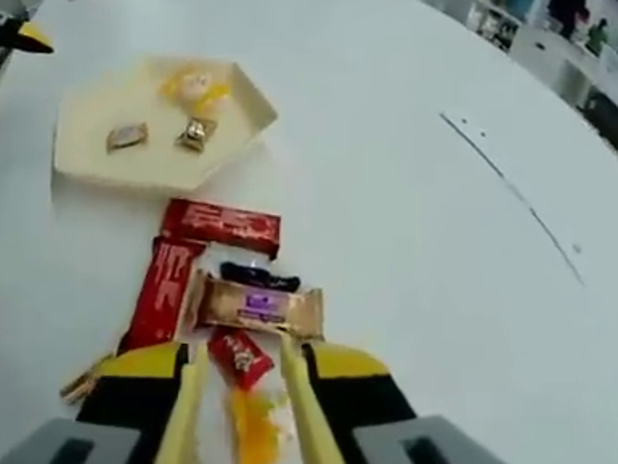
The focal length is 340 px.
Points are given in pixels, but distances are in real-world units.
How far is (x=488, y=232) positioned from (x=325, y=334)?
202 millimetres

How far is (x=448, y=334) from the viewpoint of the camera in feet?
0.76

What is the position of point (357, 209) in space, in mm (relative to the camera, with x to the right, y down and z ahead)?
(41, -18, 285)

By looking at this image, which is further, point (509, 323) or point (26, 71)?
point (26, 71)

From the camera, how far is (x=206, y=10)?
52.2 centimetres

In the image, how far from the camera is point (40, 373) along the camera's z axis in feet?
0.48

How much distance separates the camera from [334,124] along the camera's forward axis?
0.35m

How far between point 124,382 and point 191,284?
0.13 m

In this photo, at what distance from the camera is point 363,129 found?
35.9cm

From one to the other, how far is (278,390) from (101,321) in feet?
0.39

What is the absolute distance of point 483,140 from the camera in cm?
40.8

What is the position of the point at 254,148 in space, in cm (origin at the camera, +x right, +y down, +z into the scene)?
(-5.0, -7.8, 30.4)

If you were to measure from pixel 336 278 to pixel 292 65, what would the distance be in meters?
0.32

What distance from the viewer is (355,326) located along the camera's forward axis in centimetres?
22.1

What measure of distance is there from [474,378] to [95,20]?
2.532ft

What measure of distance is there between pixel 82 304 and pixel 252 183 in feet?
0.54

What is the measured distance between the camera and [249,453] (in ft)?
0.51

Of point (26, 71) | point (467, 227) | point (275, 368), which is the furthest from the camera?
point (26, 71)

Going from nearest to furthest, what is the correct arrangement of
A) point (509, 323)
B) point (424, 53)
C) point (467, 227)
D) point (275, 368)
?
point (275, 368)
point (509, 323)
point (467, 227)
point (424, 53)

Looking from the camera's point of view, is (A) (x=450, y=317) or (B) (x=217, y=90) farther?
(B) (x=217, y=90)

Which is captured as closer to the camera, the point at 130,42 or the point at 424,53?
the point at 130,42

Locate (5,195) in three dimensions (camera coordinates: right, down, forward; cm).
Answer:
(-26.7, -2.6, 20.9)

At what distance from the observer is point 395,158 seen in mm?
339
